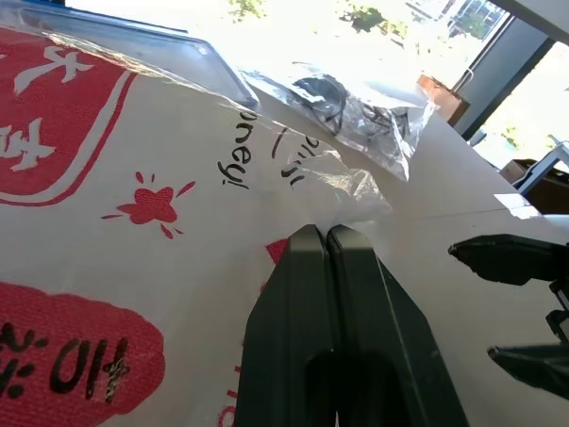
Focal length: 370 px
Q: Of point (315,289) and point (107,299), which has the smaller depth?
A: Point (315,289)
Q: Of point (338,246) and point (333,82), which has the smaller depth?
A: Point (338,246)
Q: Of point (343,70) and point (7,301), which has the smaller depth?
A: Point (7,301)
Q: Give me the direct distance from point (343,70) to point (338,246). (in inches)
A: 24.9 inches
